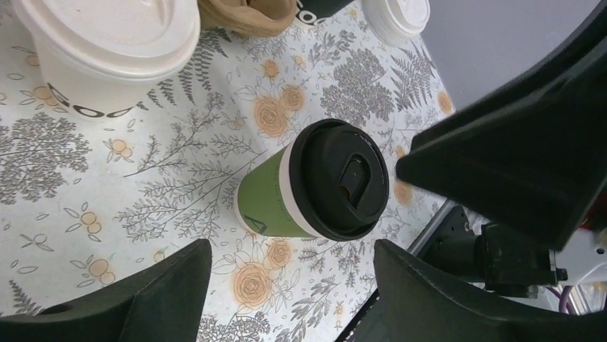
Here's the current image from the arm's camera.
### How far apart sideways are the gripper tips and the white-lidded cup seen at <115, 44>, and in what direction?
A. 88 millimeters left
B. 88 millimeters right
A

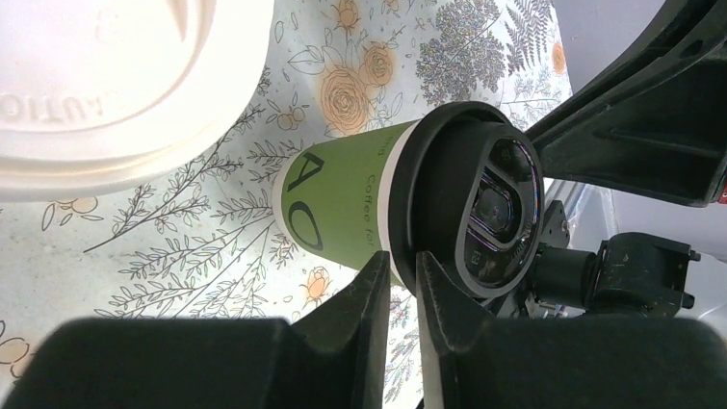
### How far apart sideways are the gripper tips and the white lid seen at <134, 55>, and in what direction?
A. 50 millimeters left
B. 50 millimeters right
A

